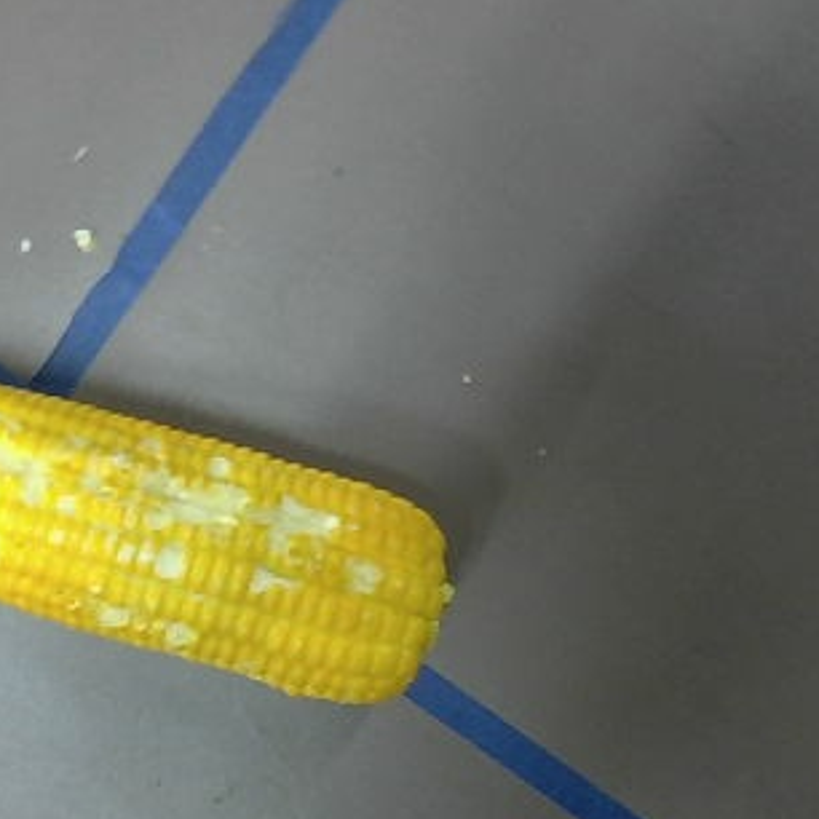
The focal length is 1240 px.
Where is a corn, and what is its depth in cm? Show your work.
Position in the image: (127, 528)
Edge pixels: (14, 606), (75, 403)
Apparent span = √((75 − 14)² + (606 − 403)²) = 212 px
True span ≈ 4.7 cm
Distance = focal length × true span / apparent span = 1240 × 4.7 / 212 = 27.5 cm
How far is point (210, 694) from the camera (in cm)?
31.9
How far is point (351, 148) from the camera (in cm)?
29.9
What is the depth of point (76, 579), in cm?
26.7
